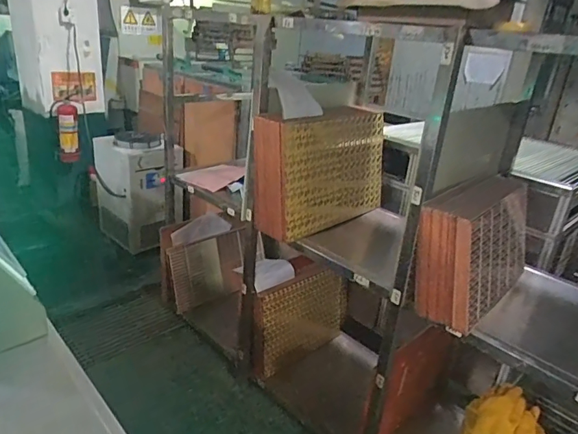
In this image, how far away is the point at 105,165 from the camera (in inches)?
95.89

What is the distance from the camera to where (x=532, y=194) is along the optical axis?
1.355 metres

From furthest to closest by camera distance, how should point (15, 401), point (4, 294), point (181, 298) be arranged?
point (181, 298)
point (4, 294)
point (15, 401)

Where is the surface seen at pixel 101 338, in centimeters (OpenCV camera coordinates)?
(-90.3, 58.4, 213.3)

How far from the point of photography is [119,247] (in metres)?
2.610

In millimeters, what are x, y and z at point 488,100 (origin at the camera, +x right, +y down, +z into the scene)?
(1187, -697, 2655)

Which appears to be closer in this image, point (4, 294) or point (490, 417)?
point (4, 294)

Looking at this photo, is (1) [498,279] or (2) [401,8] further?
(1) [498,279]

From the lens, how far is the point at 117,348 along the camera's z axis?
2058 mm

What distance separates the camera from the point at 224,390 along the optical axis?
1.770 metres

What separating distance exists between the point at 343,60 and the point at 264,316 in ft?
5.812

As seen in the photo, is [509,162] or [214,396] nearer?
[509,162]

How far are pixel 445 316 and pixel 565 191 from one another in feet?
1.903

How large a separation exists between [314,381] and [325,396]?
0.069 metres

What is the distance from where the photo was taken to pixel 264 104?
1448mm

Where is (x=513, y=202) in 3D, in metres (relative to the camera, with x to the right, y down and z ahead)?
(0.705, -0.047, 1.402)

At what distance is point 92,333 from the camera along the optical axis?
2160 millimetres

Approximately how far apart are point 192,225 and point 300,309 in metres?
0.673

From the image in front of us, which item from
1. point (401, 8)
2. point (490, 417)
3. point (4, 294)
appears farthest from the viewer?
point (490, 417)

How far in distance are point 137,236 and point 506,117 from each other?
1949 millimetres

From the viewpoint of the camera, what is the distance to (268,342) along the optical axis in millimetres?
1794

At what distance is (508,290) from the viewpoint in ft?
4.371

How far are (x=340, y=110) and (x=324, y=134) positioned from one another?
4.69 inches
